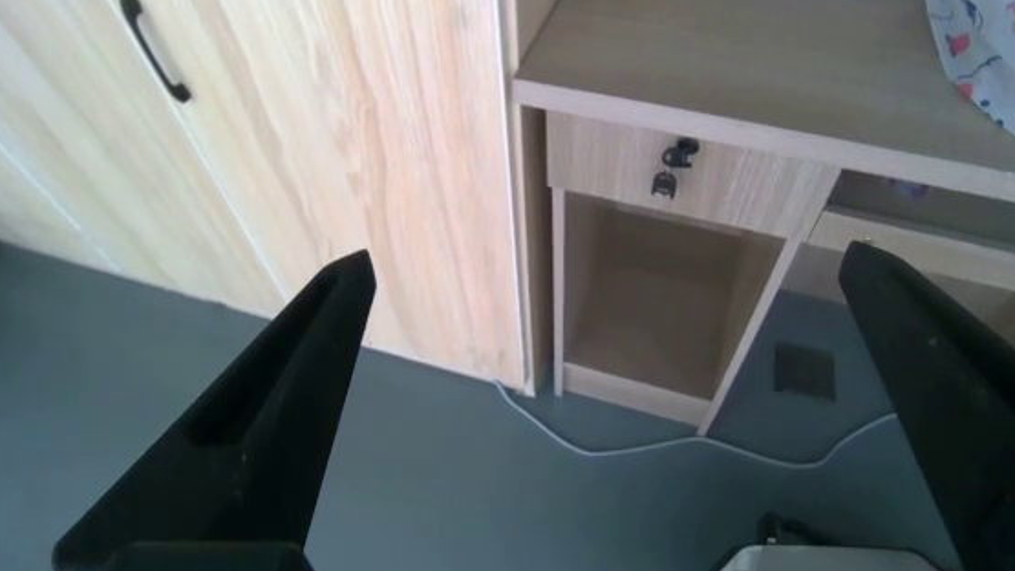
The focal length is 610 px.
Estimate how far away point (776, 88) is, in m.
0.611
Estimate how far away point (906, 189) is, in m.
0.651
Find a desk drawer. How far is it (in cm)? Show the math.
Location: (754, 191)
Edges: (550, 150), (824, 204)
Apparent size = sqrt((824 - 550)**2 + (204 - 150)**2) = 279 px
Real size ~ 29.7 cm
Distance = focal length * real size / apparent size = 610 * 29.7 / 279 = 64.9 cm
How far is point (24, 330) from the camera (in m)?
1.231
